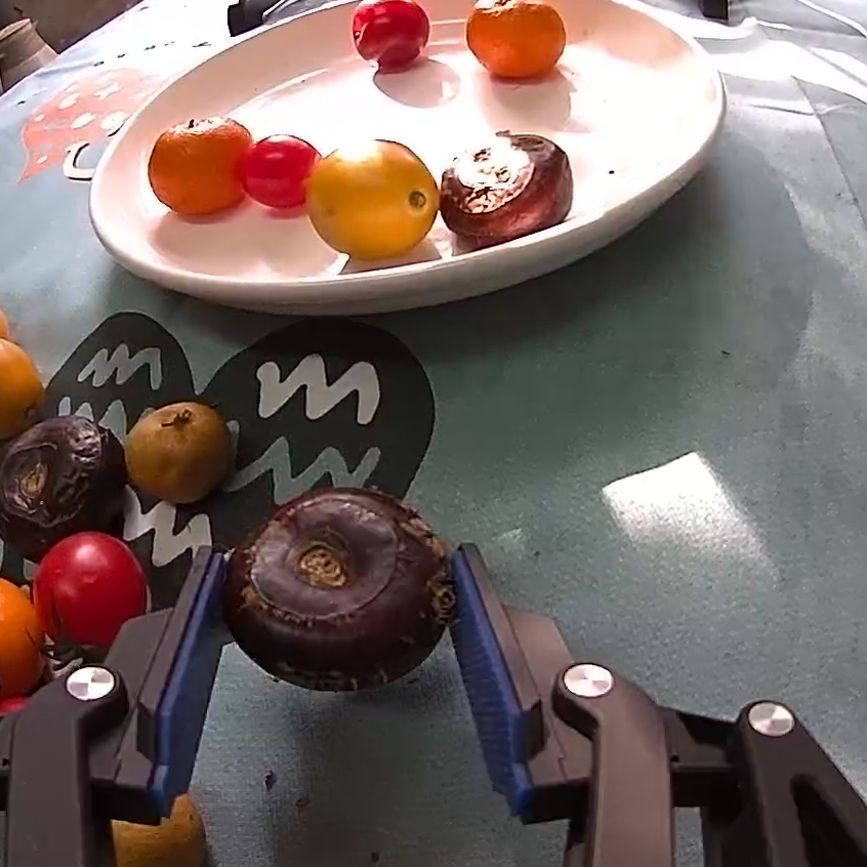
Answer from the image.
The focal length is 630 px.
Say someone nudges the red tomato at (91, 583) straight toward the middle of the picture. Would it slide right or left?
(1) right (2) left
Answer: 1
Put a dot at the midpoint of the red tomato at (91, 583) and the dark wrinkled fruit at (341, 587): is the dark wrinkled fruit at (341, 587) to the dot's left or right?
(1) left (2) right
Answer: 2
